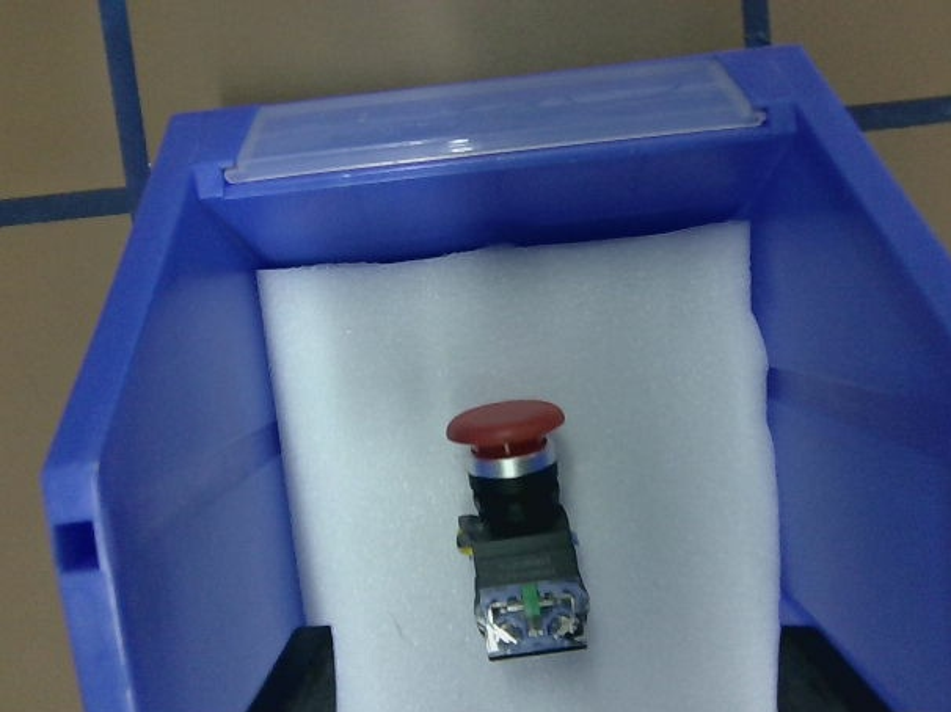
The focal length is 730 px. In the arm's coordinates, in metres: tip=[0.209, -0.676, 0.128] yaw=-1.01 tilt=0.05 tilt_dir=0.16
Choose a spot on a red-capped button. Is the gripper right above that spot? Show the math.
Red-capped button: pixel (499, 430)
Spot straight below the gripper: (543, 548)
Offset right in the image ≈ -0.014 m
Offset up in the image ≈ 0.038 m
Image right, in the arm's axes = (cos(yaw), sin(yaw)) = (cos(-1.01), sin(-1.01)) = (0.532, -0.847)
Image up, in the arm's axes = (-sin(yaw), cos(yaw)) = (0.847, 0.532)
Move = offset right × image right + offset up × image up = -0.014 × (0.532, -0.847) + 0.038 × (0.847, 0.532) = (0.025, 0.032) m
New position = tip + move = (0.209, -0.676) + (0.025, 0.032) = (0.234, -0.644) m
Distance to move = √(0.025² + 0.032²) = 0.041 m
Lined up (within 0.02 m)? 0.041 ≥ 0.02, so no
